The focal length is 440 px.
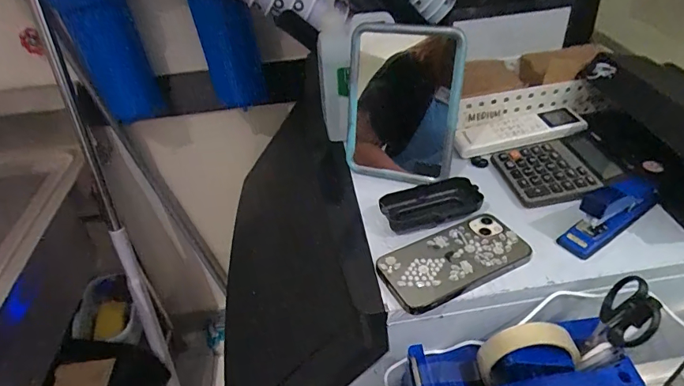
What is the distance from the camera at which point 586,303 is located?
0.44m

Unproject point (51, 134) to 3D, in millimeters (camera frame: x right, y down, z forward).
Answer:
(-636, -129, 973)

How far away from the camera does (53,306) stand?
1.19m

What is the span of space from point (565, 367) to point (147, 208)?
105.6 centimetres

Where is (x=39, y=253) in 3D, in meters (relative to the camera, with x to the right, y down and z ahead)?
(-0.801, 0.160, 1.178)

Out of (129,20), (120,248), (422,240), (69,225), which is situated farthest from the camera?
(69,225)

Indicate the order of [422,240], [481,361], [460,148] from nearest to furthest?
[481,361], [422,240], [460,148]

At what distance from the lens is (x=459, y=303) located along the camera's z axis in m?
0.42

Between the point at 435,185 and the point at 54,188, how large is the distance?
91.8 centimetres

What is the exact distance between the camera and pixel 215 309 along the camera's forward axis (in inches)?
56.04

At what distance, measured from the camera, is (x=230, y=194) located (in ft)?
4.40

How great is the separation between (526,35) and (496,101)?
0.22 m

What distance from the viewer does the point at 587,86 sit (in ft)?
2.04

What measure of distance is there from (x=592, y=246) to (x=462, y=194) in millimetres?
142

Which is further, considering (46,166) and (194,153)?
(194,153)

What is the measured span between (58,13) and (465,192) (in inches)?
30.77

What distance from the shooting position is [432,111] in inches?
39.90

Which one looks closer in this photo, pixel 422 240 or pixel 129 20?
pixel 422 240

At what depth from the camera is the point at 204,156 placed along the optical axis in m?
1.19

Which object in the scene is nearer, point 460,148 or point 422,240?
point 422,240

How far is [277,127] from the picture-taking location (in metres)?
1.07

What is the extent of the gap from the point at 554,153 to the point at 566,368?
0.885 ft

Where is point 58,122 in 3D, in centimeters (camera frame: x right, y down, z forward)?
(-61.2, -15.1, 96.0)
